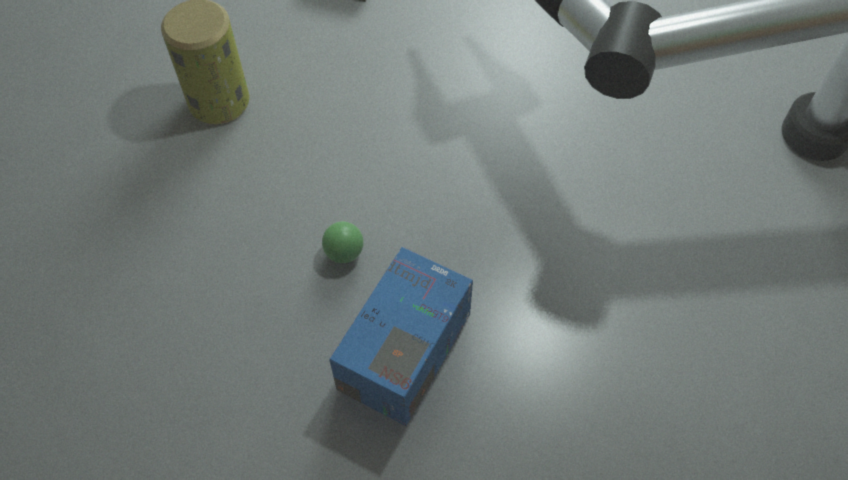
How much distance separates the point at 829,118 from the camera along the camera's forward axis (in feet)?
2.925

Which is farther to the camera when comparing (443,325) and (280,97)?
(280,97)

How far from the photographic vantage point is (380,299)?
774 mm

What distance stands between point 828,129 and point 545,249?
31.2 cm

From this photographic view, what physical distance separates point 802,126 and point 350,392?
524 millimetres

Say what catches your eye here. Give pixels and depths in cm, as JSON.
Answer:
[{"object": "box", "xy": [402, 335], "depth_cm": 75.6}]

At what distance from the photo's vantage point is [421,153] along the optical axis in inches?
36.94

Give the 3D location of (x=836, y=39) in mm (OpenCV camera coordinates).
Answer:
(465, -226, 1016)

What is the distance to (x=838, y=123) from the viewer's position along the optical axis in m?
0.896

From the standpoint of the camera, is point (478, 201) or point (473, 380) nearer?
point (473, 380)

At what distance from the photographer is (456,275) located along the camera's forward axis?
0.785 m

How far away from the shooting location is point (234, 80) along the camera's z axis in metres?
0.919

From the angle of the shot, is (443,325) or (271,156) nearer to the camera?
(443,325)

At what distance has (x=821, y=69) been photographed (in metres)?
0.993

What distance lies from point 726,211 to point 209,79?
0.531m

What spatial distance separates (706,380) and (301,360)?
0.365m

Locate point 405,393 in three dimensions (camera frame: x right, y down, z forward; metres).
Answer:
(-0.015, 0.124, 0.730)

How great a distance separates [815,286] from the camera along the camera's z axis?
855mm
